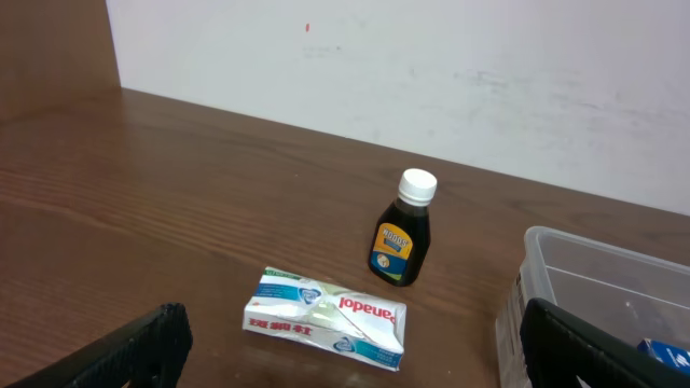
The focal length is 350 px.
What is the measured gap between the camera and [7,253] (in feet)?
0.993

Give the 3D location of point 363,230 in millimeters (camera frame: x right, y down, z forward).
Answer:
(18, 41, 409)

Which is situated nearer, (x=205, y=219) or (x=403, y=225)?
(x=403, y=225)

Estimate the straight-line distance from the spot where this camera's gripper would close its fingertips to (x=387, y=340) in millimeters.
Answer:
178

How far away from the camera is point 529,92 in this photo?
52.9 centimetres

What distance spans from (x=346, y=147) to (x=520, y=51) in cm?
29.8

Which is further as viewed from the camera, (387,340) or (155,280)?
(155,280)

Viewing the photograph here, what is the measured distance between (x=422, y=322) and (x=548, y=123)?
41.1 centimetres

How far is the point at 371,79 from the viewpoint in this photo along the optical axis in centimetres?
56.8

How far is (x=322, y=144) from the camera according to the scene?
0.588 meters

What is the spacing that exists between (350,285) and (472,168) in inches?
14.50

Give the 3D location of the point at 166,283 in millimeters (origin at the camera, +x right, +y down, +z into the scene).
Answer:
(-157, 77, 302)

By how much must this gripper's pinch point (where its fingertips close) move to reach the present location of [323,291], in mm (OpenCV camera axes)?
(-18, 42, 181)

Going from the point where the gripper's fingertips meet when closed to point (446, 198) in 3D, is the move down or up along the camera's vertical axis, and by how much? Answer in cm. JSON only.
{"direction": "up", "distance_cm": 2.8}

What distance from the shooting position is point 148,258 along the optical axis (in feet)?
1.062

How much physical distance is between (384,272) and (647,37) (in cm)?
48.4

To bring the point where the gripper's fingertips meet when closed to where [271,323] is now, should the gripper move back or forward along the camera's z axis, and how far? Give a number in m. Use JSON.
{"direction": "forward", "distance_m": 0.166}

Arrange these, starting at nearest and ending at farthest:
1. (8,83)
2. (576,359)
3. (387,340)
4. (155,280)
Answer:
1. (576,359)
2. (387,340)
3. (155,280)
4. (8,83)

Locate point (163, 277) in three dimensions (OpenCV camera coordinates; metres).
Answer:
(-0.163, 0.073, 0.307)

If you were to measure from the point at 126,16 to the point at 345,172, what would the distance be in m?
0.476

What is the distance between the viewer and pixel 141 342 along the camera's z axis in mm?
75

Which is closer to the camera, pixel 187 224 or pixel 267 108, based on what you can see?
pixel 187 224

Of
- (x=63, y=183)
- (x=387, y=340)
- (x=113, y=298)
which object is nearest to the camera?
(x=387, y=340)

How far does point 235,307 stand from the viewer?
0.292m

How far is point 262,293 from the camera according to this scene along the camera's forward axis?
26.9 cm

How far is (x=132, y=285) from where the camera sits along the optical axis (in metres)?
0.295

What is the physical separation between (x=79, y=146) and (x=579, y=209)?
73.2 cm
